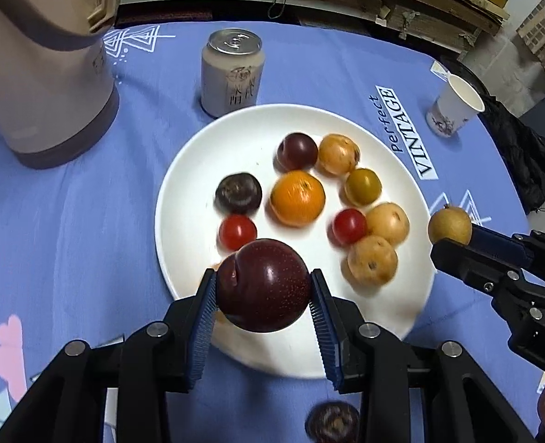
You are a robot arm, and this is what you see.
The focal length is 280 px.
- which is deeper the wide white plate at column 189, row 172 or the round dark-red plum at column 263, row 292
- the wide white plate
- Find how much deeper point column 310, row 330 is than point column 240, row 350 in this image.
- 1.5 inches
- How far from the camera would you say point column 90, row 309 is?
- 7.7 inches
- In terms of depth, which comes first from the camera: point column 219, row 43 or point column 209, row 17?
- point column 219, row 43
- distance from camera to point column 340, row 242?
- 9.7 inches
- If I'm looking through this camera, how far away is point column 237, row 129?
- 10.4 inches
- Estimate the distance that separates point column 90, row 309 and the wide white plate at column 189, row 172.
- 5.9 inches
